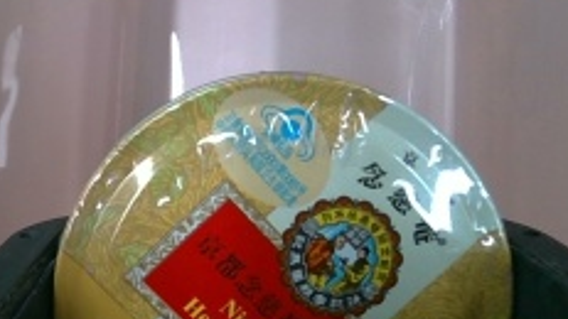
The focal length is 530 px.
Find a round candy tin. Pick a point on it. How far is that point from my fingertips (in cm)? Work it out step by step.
Where the fingertips would meet: pixel (265, 249), depth ≈ 11.2 cm
Round candy tin: pixel (284, 261), depth ≈ 6.9 cm
Forward = object depth − fingertip depth = 6.9 − 11.2 = -4.3 cm
Right of the fingertips ≈ -0.2 cm
Down from the fingertips ≈ -0.1 cm
Straight-line distance = √(forward² + right² + down²) = √((-4.3)² + (-0.2)² + (-0.1)²) = 4.3 cm
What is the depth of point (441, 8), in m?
0.232
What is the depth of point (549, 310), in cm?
7.0
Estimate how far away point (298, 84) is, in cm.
6.7
